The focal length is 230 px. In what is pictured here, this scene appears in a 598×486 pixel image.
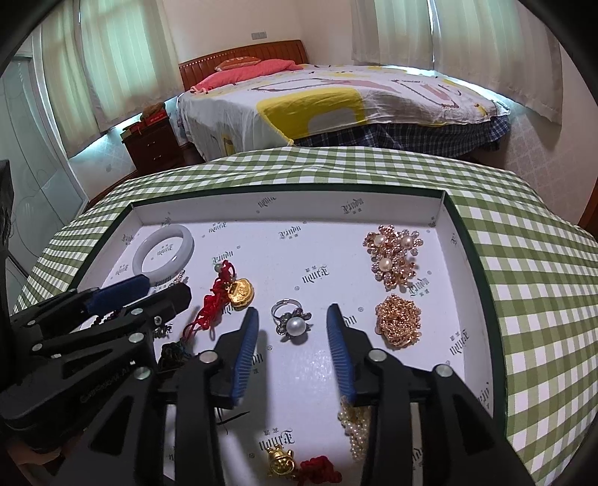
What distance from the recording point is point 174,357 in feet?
0.38

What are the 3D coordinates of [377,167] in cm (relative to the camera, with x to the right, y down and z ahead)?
(12.0, -12.4, 28.3)

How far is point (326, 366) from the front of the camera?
0.12 m

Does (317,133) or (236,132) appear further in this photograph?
(236,132)

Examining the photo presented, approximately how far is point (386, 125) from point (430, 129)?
0.21 meters

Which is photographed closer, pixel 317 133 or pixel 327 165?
pixel 327 165

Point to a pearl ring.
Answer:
(292, 322)

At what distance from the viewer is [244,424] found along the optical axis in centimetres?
9.7

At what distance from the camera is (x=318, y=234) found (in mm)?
182

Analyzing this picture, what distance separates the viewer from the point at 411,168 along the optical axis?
27.6 cm

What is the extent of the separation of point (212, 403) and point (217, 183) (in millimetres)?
260

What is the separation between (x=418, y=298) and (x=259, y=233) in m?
0.13

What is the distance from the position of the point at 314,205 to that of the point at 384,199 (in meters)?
0.06

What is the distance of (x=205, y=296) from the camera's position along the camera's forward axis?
0.14 metres

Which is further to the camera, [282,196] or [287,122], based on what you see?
[287,122]

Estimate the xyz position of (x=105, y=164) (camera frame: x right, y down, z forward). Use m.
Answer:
(-1.893, -0.949, 1.616)

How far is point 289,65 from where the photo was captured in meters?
1.49

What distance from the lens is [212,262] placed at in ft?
0.59
